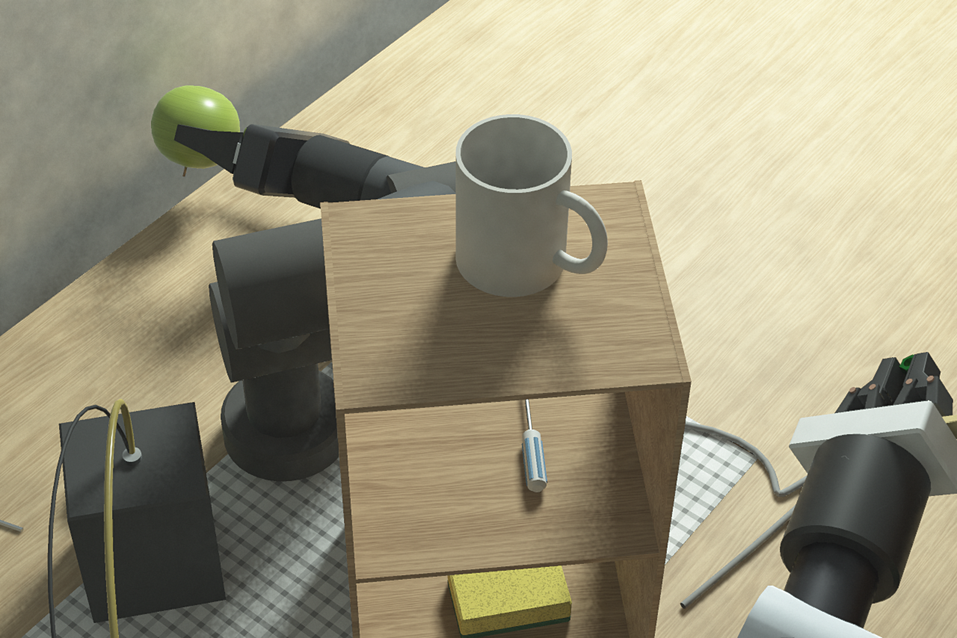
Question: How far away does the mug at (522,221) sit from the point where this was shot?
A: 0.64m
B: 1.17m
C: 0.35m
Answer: B: 1.17m

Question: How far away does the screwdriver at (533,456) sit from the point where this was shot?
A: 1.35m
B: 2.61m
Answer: A: 1.35m

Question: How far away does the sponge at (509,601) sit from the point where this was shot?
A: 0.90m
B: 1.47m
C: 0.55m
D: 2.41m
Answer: B: 1.47m

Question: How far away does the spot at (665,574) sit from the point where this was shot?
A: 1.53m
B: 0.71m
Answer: A: 1.53m

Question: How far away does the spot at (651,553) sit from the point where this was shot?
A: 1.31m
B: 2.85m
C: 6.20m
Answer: A: 1.31m

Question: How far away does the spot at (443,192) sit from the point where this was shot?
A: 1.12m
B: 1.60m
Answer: B: 1.60m

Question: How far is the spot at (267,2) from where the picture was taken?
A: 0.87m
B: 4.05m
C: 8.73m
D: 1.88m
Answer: D: 1.88m

